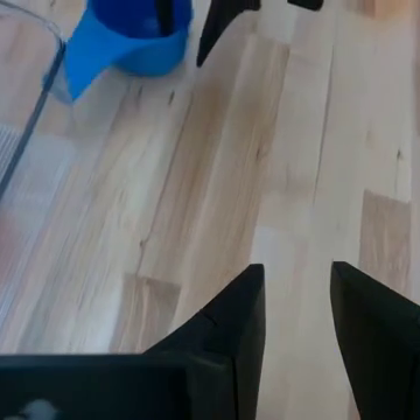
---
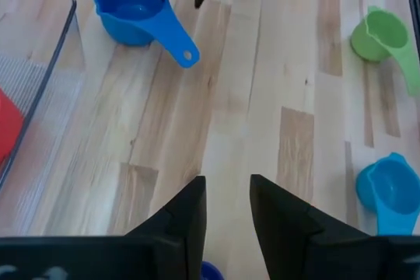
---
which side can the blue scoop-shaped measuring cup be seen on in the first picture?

Left.

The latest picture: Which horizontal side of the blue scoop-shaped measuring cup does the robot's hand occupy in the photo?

Left.

